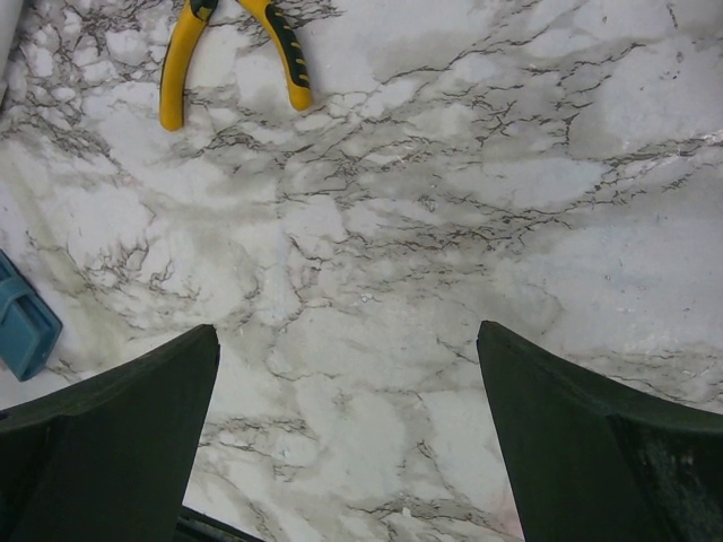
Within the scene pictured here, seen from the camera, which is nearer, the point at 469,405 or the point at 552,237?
the point at 552,237

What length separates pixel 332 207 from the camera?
0.270 meters

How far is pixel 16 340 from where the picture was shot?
1.288ft

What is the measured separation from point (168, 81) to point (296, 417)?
0.240 meters

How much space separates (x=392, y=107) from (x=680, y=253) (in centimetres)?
16.1

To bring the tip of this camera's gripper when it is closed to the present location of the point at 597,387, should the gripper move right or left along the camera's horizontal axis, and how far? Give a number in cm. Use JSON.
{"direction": "right", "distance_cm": 5.2}

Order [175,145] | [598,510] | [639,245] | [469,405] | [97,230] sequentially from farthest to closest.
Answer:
[97,230] → [175,145] → [469,405] → [639,245] → [598,510]

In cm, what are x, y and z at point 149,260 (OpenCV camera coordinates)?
(-16.5, -1.0, 33.9)

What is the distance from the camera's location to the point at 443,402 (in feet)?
0.875

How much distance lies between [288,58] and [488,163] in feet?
0.408

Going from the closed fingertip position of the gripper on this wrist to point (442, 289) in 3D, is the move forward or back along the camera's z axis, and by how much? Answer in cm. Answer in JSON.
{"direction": "forward", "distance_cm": 10.4}

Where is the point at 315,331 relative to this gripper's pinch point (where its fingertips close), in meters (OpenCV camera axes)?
(-0.026, 0.019, 0.143)

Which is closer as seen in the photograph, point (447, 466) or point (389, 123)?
point (389, 123)

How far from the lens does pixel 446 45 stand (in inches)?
8.94

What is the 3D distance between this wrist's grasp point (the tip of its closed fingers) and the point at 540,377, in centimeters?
7.0

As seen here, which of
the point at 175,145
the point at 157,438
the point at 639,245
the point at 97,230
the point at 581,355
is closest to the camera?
the point at 157,438

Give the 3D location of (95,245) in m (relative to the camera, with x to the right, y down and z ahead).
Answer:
(-0.220, -0.023, 0.360)

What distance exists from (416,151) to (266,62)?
0.111 meters

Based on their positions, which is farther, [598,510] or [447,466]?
[447,466]

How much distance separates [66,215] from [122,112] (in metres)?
0.110

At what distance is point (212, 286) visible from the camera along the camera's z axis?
319 millimetres

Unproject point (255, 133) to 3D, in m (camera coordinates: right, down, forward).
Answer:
(-0.069, -0.089, 0.281)

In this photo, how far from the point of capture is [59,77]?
13.36 inches

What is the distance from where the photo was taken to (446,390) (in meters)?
0.264

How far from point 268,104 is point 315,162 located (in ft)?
0.158

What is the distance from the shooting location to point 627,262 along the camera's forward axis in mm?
214

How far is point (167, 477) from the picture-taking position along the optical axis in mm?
108
